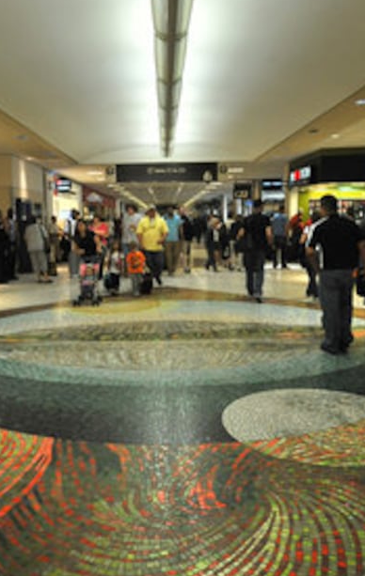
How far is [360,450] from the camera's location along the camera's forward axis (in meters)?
2.92

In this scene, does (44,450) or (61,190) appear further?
(61,190)

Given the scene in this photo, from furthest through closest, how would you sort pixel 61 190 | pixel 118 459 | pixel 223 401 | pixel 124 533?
pixel 61 190
pixel 223 401
pixel 118 459
pixel 124 533

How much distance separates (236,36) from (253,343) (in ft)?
11.5

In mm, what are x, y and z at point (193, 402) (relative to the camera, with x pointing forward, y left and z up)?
(3767, -79, -885)

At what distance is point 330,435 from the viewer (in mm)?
3142

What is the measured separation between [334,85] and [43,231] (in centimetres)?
786

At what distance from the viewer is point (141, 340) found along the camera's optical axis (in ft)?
19.0

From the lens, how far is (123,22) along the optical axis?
5012 mm

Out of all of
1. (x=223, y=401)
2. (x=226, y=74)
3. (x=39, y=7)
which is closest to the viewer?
(x=223, y=401)

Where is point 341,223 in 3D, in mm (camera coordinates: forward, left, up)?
(5038, -1620, 664)

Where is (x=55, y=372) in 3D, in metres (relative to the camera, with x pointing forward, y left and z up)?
(4.54, 1.20, -0.80)

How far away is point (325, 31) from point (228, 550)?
17.3ft

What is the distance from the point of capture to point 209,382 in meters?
4.23

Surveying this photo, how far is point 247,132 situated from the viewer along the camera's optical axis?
11.3 metres

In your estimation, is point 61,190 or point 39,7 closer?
point 39,7

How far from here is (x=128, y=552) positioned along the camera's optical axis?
6.62 feet

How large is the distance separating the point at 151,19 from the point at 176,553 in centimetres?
489

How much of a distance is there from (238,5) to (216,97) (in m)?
3.48

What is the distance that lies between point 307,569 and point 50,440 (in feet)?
5.73

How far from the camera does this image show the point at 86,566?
1936 millimetres

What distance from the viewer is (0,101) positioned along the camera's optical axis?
24.8 feet
